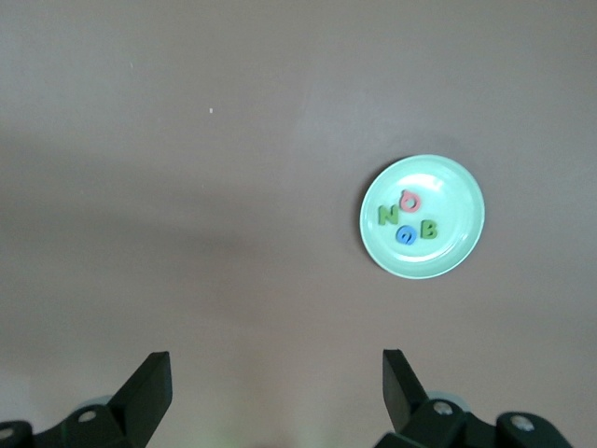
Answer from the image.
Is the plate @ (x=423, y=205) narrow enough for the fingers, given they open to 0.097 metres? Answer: No
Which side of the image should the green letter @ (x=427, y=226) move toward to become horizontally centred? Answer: Left
